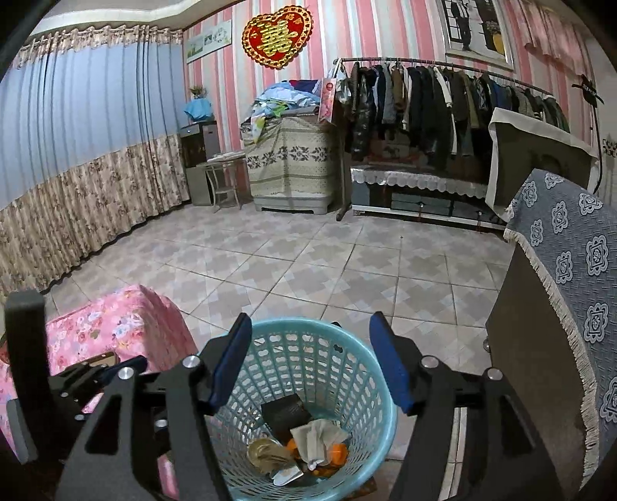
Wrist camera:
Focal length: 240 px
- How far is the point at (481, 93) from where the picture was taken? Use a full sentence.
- The point at (481, 93) sits 1039 millimeters from the camera.
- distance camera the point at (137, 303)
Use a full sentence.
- The camera's distance to the point at (137, 303) comes out to 401 millimeters.
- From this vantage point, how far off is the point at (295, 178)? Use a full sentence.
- From the lens, the point at (295, 178) is about 1925 millimeters away.
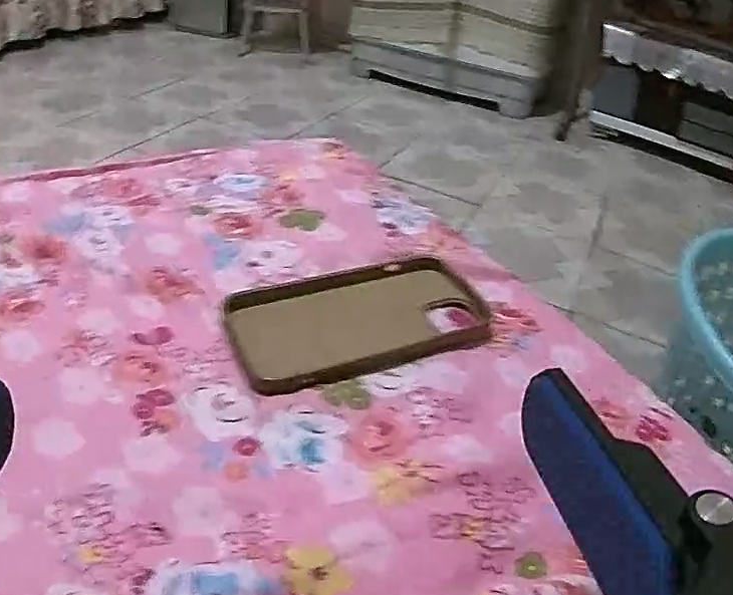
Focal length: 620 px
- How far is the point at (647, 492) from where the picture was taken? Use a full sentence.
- The point at (647, 492) sits 79 millimeters from the camera.
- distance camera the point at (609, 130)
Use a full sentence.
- The camera's distance to the point at (609, 130) comes out to 2108 millimeters.
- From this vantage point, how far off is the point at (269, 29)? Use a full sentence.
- From the lens, the point at (269, 29) is about 2584 millimeters away.
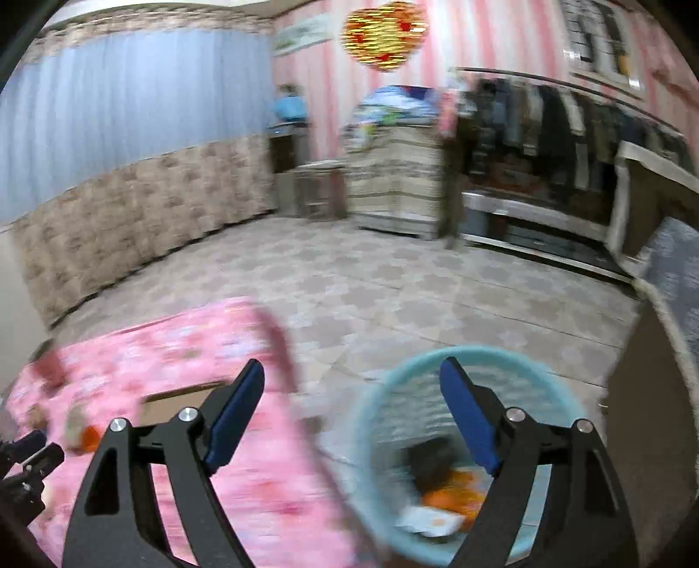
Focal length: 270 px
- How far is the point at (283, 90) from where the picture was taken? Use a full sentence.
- The point at (283, 90) sits 2288 millimeters from the camera.
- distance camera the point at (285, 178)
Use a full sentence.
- The camera's distance to the point at (285, 178) comes out to 2630 millimeters.
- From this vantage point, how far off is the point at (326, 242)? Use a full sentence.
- From the lens, the point at (326, 242) is about 2049 millimeters away.
